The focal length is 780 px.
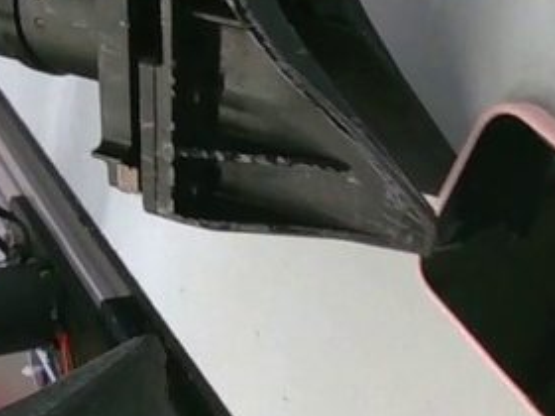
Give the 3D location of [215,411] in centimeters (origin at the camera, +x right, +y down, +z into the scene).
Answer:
(-3.4, 11.4, 43.6)

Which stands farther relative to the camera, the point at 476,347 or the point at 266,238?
the point at 266,238

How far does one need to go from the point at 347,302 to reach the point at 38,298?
1.002 feet

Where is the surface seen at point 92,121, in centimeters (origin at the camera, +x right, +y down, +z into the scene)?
(-11.8, -5.5, 53.2)

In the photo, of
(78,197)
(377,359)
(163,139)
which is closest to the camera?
(163,139)

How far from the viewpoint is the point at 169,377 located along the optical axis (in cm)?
48.4

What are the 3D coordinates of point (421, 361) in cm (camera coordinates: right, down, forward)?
(5.4, 5.8, 28.8)

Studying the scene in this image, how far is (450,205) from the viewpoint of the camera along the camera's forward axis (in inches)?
10.10

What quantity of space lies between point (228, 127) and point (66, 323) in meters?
0.376

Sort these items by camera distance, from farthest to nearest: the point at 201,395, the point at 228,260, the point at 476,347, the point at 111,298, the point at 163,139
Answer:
the point at 111,298
the point at 201,395
the point at 228,260
the point at 476,347
the point at 163,139

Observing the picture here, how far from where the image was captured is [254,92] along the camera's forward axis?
22.2 centimetres

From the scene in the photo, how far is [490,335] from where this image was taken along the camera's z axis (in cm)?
24.5

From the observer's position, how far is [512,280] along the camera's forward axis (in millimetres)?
236

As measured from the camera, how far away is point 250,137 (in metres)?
0.230

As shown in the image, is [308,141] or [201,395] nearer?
[308,141]

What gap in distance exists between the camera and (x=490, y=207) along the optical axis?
24.2cm

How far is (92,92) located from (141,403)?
1.365ft

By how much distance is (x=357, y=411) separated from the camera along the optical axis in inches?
12.74

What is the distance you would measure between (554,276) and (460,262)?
0.037 meters

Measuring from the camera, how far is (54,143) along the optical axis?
593 millimetres

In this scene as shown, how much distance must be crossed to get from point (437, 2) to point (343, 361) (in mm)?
152

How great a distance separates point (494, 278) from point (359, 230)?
0.160 feet

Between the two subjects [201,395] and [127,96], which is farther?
[201,395]
